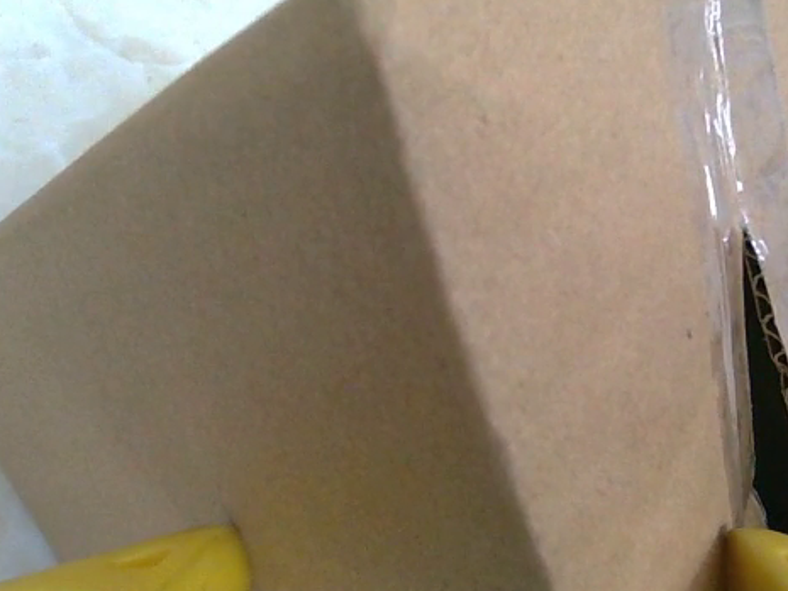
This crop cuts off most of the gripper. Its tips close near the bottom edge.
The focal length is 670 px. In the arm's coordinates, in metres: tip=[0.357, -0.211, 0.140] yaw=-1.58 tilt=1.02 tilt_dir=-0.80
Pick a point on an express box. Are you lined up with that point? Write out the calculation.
Express box: pixel (446, 281)
Spot straight below the gripper: (474, 563)
Gap right in the image: about -0.034 m
Gap up in the image: about 0.031 m
Image right, in the arm's axes = (cos(yaw), sin(yaw)) = (cos(-1.58), sin(-1.58)) = (-0.009, -1.000)
Image up, in the arm's axes = (-sin(yaw), cos(yaw)) = (1.000, -0.009)
Move = gap right * image right + gap up * image up = -0.034 * (-0.009, -1.000) + 0.031 * (1.000, -0.009) = (0.031, 0.034) m
Goal = tip + move = (0.357, -0.211) + (0.031, 0.034) = (0.388, -0.177) m
Length of the move = sqrt(0.031^2 + 0.034^2) = 0.046 m
Lined up (within 0.02 m)? 0.046 >= 0.02, so no
